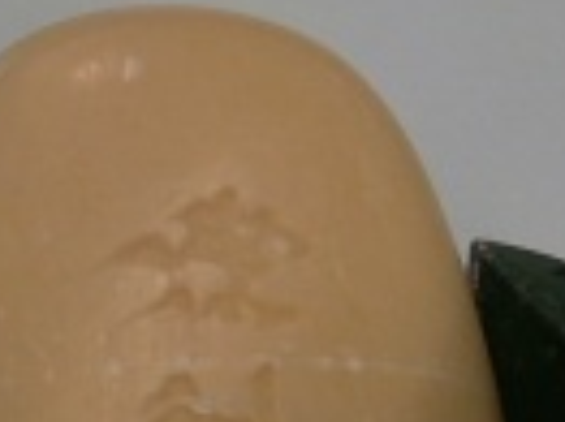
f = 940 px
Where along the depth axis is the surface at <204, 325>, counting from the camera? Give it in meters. It's roughly 0.079 meters from the lens.
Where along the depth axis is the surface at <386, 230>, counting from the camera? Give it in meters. It's roughly 0.090 meters from the lens.
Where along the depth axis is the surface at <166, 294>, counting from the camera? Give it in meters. It's roughly 0.079 meters from the lens.
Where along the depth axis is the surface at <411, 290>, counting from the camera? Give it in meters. It's roughly 0.088 meters from the lens.
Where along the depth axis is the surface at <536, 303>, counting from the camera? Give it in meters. It's roughly 0.090 meters from the lens.
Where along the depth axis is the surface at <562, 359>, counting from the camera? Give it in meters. It's roughly 0.085 meters from the lens.
